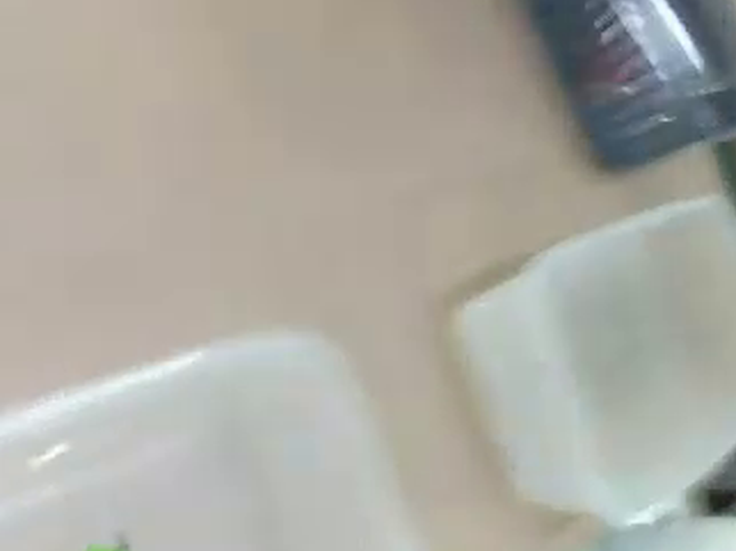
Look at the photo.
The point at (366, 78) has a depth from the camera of 64.7cm.
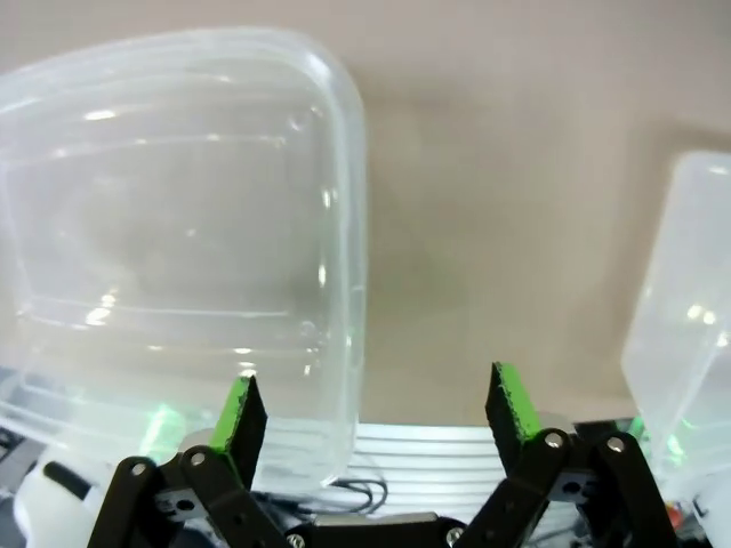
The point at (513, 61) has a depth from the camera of 18.6cm.
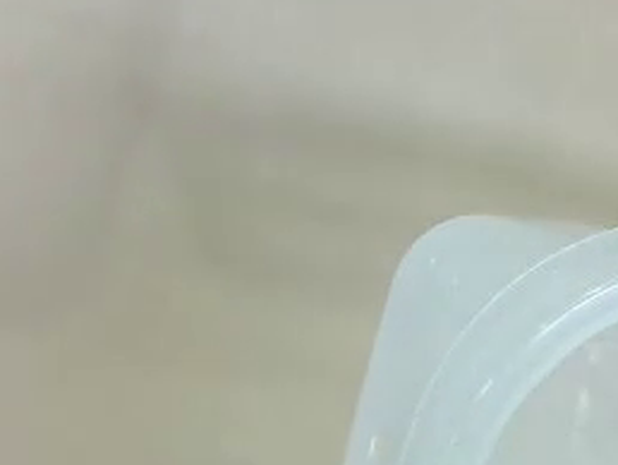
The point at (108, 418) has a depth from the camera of 35.6cm.
